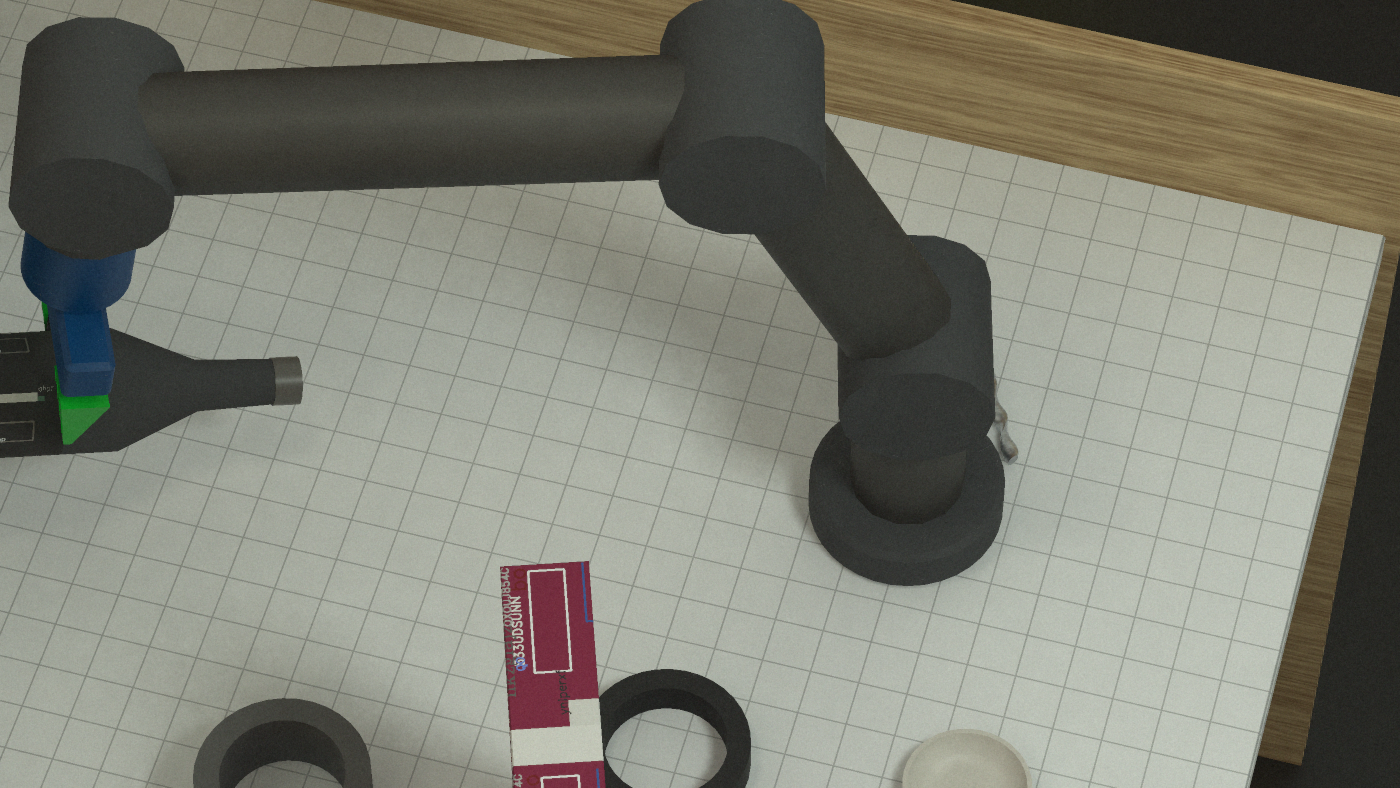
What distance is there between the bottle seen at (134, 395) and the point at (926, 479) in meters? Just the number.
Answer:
0.49
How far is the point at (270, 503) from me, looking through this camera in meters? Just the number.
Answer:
3.28
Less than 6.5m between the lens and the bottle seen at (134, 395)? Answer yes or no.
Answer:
Yes.
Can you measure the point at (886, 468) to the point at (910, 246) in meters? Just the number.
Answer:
0.19
